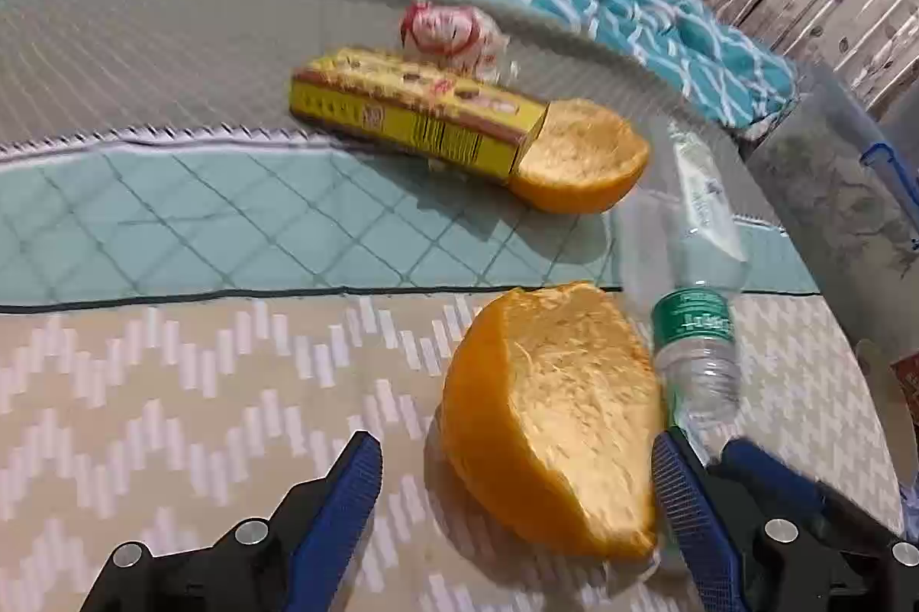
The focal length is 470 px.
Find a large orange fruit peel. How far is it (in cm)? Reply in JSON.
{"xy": [555, 430], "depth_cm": 12.4}
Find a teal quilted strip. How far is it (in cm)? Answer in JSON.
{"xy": [150, 223], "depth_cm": 13.5}
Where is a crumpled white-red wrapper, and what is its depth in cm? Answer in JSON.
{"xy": [449, 33], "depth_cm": 23.3}
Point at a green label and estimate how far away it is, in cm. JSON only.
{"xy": [694, 336], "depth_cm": 19.6}
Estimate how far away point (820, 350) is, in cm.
37.4
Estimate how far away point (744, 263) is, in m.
0.223
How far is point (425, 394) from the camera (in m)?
0.166
